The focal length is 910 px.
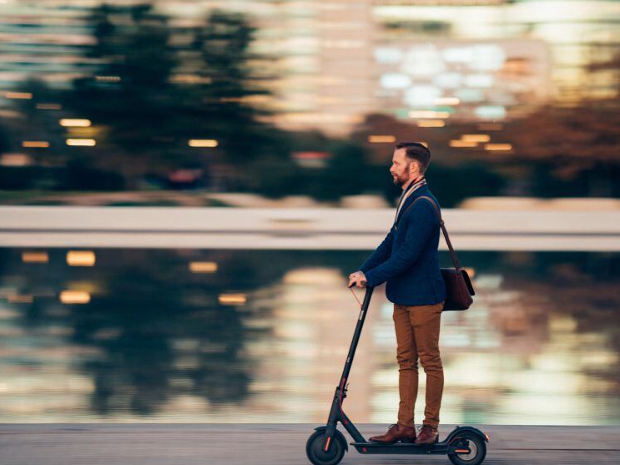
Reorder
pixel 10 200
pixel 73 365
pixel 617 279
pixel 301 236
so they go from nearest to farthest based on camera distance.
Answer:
pixel 73 365
pixel 617 279
pixel 301 236
pixel 10 200

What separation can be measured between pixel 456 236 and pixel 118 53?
25.6 metres

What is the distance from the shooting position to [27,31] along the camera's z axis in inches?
2679

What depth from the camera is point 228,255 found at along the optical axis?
22454 millimetres

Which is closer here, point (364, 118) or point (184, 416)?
point (184, 416)

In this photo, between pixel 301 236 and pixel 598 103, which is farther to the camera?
pixel 598 103

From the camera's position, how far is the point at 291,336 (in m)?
10.6

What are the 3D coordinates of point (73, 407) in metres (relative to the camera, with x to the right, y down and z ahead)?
(-1.83, 1.36, 7.12)

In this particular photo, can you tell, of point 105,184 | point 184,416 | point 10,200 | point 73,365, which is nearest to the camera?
point 184,416

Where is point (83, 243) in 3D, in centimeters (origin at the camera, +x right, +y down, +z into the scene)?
(-644, 31, 2613)

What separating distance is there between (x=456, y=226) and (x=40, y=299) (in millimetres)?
23316

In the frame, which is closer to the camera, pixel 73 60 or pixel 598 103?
pixel 598 103

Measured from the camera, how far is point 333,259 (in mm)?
21409

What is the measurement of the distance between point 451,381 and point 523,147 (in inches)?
1482

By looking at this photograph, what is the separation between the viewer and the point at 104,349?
972 centimetres

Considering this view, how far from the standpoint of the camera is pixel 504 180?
4283 centimetres

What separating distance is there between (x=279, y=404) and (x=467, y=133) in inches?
1881

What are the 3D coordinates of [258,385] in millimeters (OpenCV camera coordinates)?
(-455, 1344, 8018)

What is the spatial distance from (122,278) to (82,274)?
1180 mm

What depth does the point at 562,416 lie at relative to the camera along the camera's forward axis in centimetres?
694

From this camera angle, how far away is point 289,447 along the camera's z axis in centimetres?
535

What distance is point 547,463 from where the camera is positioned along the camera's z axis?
504 cm

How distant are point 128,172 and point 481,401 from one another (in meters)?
42.3
